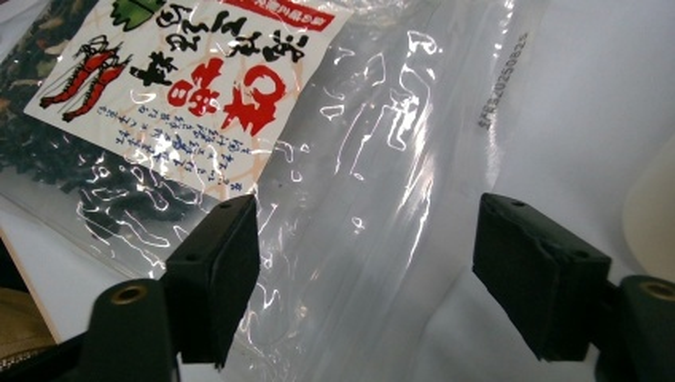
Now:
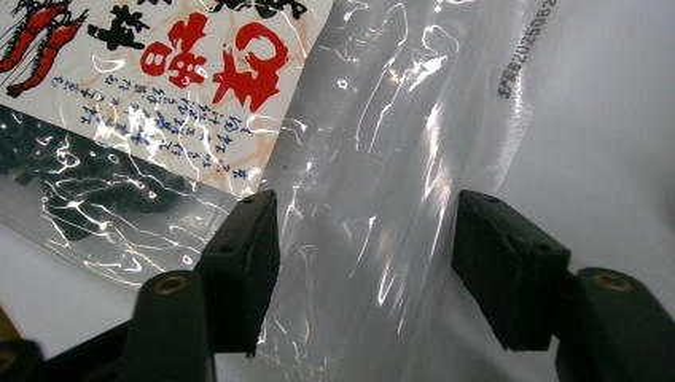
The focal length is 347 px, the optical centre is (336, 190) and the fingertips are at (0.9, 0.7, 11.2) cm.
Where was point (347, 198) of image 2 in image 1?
[329, 213]
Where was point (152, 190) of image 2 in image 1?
[165, 199]
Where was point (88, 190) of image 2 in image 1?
[114, 197]
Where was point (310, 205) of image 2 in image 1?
[295, 217]
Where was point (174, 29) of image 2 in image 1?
[196, 70]
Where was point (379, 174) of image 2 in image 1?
[358, 193]
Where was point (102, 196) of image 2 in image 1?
[125, 203]
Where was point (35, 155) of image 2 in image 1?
[77, 168]
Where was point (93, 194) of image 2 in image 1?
[117, 201]
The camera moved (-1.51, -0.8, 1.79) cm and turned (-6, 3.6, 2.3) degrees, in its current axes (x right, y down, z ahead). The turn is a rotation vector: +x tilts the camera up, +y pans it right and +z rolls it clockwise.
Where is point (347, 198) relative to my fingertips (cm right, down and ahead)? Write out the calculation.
Match in image 1: (329, 213)
Lens distortion: small
Corrected for the turn = (329, 213) rotated by (6, -3.6, -2.3) degrees = (307, 177)
Parallax in x = 307 − 347 = -40 px
Pixels from centre = 307 − 336 = -29 px
Depth = (focal length × move right − pixels from centre × move ahead) ÷ parallax = (347 × (-1.51) − (-29) × 1.79) ÷ (-40) = (-523.97 − (-51.91)) ÷ (-40) = -472.06 ÷ (-40) = 11.8 cm
Right of the camera = (x − centre x) × depth ÷ focal length = (347 − 336) × 11.8 ÷ 347 = 0.4 cm
Down from the camera = (y − centre y) × depth ÷ focal length = (198 − 190) × 11.8 ÷ 347 = 0.3 cm
From the fingertips = (right, down, depth) − fingertips = (0.4, 0.3, 11.8) − (0.9, 0.7, 11.2) = (-0.5, -0.4, 0.6) cm
Between the fingers? maybe
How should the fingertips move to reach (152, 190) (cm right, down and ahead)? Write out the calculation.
Match in image 1: (165, 199)
Lens distortion: small
Corrected for the turn = (165, 199) rotated by (6, -3.6, -2.3) degrees = (136, 170)
Parallax in y = 170 − 190 = -20 px
Pixels from centre = 170 − 190 = -20 px
Depth = (focal length × move down − pixels from centre × move ahead) ÷ parallax = (347 × (-0.8) − (-20) × 1.79) ÷ (-20) = (-277.6 − (-35.8)) ÷ (-20) = -241.8 ÷ (-20) = 12.1 cm
Right of the camera = (x − centre x) × depth ÷ focal length = (152 − 336) × 12.1 ÷ 347 = -6.4 cm
Down from the camera = (y − centre y) × depth ÷ focal length = (190 − 190) × 12.1 ÷ 347 = 0.0 cm
From the fingertips = (right, down, depth) − fingertips = (-6.4, 0.0, 12.1) − (0.9, 0.7, 11.2) = (-7.3, -0.7, 0.9) cm
Between the fingers? no
